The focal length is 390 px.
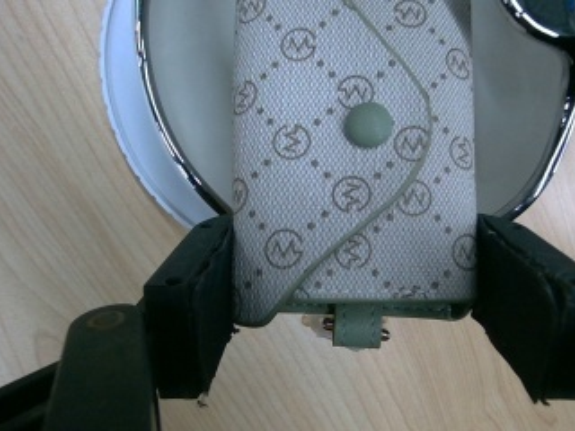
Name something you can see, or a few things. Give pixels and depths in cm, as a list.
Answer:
- table (24, 180): 16.8 cm
- small snap-flap pouch (351, 169): 8.3 cm

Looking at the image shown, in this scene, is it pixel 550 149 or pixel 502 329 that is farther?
pixel 550 149

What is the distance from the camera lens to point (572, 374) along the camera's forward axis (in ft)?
0.210

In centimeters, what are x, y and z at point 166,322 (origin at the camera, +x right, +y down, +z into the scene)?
(-2.0, 1.8, 6.8)

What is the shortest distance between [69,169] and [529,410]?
0.306 meters

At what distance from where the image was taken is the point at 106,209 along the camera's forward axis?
0.176 metres

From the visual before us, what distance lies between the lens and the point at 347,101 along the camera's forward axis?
8.5cm

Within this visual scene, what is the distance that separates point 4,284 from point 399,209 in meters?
0.167

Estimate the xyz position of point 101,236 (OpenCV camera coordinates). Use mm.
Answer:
(-80, 9, 177)

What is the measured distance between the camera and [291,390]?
8.05 inches

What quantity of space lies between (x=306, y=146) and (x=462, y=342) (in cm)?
20.0

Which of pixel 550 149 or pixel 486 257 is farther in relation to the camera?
pixel 550 149

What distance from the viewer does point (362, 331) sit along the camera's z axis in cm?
8.7

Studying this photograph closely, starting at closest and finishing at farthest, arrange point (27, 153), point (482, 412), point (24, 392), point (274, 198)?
point (24, 392) < point (274, 198) < point (27, 153) < point (482, 412)

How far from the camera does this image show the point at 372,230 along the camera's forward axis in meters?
0.083

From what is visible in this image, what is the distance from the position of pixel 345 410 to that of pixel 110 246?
14.9cm

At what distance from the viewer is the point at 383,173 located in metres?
0.083

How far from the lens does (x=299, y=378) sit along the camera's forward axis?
0.205 metres
